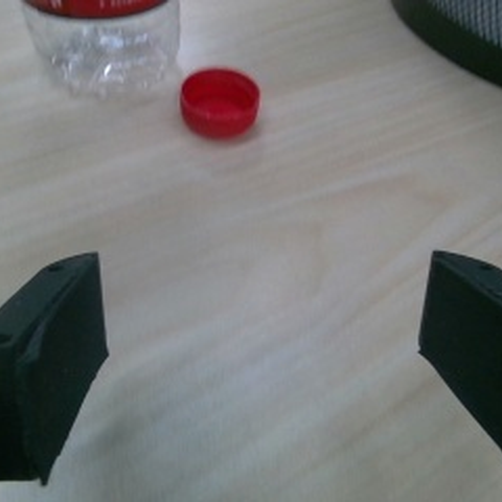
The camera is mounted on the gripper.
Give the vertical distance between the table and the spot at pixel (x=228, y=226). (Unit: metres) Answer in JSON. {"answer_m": 0.000}
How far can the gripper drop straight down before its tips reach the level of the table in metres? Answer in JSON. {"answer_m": 0.031}
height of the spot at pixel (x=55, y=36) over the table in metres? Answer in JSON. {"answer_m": 0.025}
